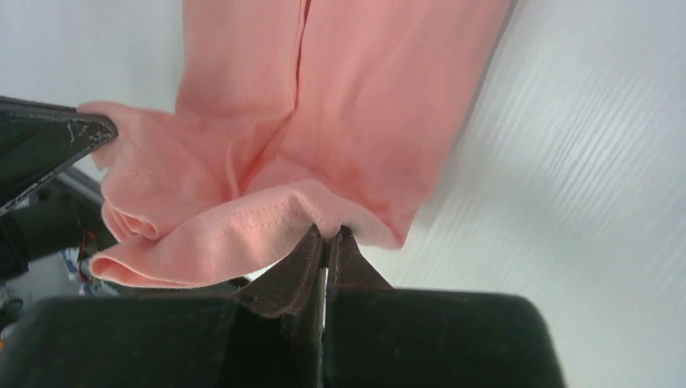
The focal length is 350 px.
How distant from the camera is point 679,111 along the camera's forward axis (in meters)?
0.152

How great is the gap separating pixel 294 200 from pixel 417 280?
134 millimetres

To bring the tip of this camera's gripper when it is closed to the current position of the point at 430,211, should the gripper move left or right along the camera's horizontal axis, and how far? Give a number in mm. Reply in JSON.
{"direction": "right", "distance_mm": 63}

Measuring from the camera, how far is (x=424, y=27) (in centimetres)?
18.2

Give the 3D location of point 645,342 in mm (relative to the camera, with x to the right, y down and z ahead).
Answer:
(162, 80, 182)

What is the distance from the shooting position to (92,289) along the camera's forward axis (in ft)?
1.489

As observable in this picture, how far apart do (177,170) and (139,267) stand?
74mm

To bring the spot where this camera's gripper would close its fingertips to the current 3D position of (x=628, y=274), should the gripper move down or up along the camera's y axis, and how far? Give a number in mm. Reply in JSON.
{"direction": "down", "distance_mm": 25}

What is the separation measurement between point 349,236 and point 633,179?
0.146m

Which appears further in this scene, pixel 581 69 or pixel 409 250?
pixel 409 250

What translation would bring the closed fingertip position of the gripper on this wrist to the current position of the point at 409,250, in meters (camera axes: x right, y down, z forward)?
(0.053, 0.021, 0.082)

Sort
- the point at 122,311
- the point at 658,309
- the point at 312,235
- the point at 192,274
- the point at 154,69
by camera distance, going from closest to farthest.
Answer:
the point at 122,311 < the point at 312,235 < the point at 192,274 < the point at 658,309 < the point at 154,69

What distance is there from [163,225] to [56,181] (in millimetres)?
360

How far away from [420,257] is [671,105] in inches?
5.75

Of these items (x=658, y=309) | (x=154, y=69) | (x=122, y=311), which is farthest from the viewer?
(x=154, y=69)

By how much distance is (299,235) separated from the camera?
141 millimetres

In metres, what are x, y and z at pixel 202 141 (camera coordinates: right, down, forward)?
(-0.090, -0.034, 0.228)

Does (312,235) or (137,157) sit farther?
(137,157)

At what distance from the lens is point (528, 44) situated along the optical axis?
0.557 ft

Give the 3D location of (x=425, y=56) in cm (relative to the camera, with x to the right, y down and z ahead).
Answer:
(4.7, -7.3, 18.6)

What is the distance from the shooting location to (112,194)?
0.579ft

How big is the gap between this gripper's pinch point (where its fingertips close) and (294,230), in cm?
1.5

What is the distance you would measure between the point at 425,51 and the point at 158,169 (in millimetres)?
163

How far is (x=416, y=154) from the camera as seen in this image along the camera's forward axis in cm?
20.4

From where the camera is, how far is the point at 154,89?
0.300 metres

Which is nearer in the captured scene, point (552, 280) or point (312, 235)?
point (312, 235)

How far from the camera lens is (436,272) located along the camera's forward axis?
22.6cm
